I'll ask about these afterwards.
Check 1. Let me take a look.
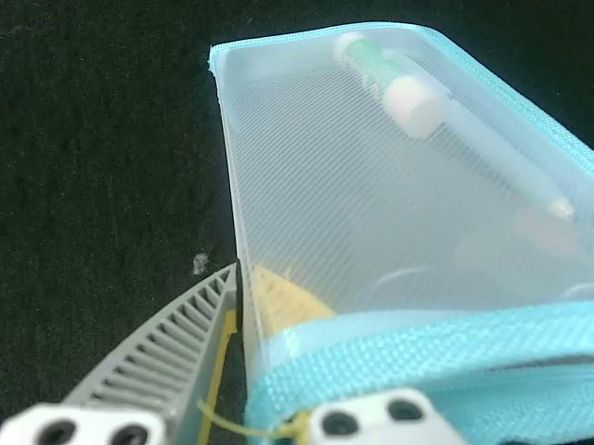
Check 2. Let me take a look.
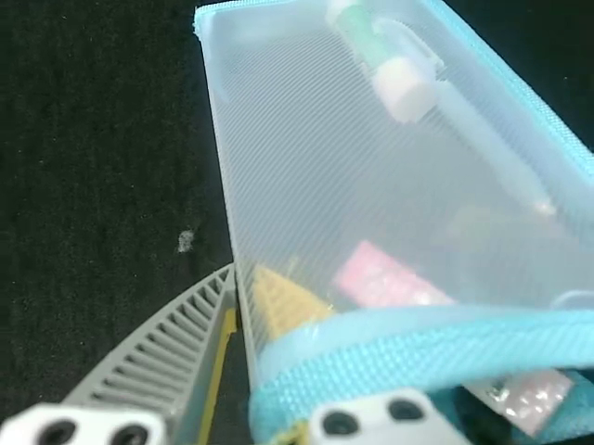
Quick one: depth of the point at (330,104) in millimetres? 204 mm
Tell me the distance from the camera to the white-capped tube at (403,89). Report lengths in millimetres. 200 mm
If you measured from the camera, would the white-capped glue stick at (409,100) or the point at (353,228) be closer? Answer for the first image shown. The point at (353,228)
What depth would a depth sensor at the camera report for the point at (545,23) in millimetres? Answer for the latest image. 268 mm
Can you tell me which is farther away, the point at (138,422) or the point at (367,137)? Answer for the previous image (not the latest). The point at (367,137)
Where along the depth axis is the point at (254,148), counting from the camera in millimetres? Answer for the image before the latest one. 222 mm
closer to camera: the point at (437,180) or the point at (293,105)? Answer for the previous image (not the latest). The point at (437,180)
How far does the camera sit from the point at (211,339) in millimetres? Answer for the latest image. 97 mm
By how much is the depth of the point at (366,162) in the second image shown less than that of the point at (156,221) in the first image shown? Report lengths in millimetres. 77 mm
